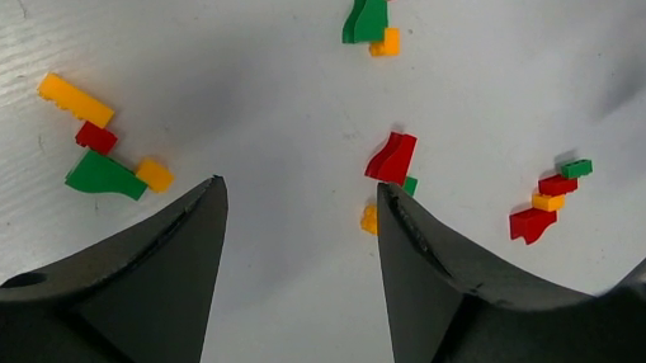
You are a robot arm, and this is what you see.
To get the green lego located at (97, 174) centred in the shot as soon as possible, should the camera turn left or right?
Left.
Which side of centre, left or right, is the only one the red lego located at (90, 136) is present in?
Left.
